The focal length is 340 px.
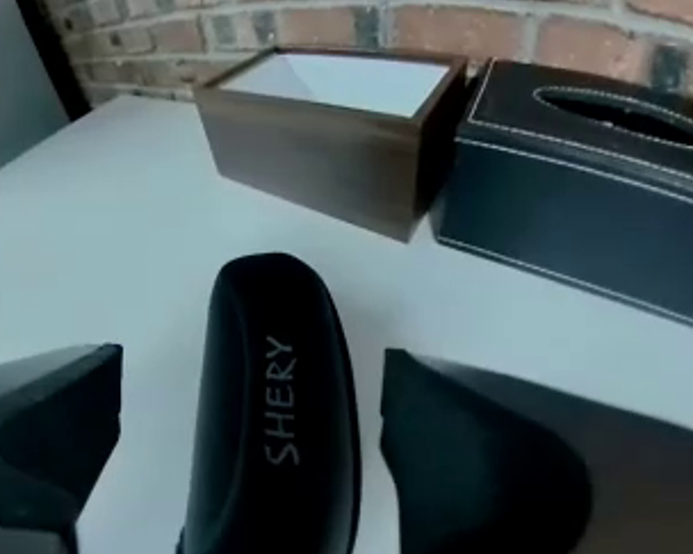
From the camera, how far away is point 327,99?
0.33 metres

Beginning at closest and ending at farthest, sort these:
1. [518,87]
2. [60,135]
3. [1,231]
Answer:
[518,87] → [1,231] → [60,135]

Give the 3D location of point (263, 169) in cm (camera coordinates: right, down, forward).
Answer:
(-6.9, -9.0, 27.6)

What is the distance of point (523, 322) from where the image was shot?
22.0 centimetres

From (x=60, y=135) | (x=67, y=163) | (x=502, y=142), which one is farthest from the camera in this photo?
(x=60, y=135)

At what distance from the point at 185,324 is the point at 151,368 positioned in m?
0.04

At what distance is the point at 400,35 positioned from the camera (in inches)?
10.25

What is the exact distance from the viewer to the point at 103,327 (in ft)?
0.72

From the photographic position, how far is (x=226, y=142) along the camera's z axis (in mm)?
273

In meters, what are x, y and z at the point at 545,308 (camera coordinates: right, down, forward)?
(0.128, 0.025, 0.223)

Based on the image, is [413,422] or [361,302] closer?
[413,422]

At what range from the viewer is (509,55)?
9.41 inches

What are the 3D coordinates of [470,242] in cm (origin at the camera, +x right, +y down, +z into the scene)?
(8.5, -2.1, 23.8)

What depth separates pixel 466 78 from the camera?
0.26m

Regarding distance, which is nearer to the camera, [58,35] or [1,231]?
[1,231]

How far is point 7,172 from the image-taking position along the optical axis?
1.195ft

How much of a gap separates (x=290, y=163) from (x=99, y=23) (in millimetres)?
543

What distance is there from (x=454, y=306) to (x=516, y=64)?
0.19m

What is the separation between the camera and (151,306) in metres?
0.23

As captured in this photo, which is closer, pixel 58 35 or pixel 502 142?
pixel 502 142

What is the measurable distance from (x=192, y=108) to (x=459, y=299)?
0.45 meters

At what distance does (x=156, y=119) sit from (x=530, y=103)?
1.576 feet

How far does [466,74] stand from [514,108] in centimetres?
9.4
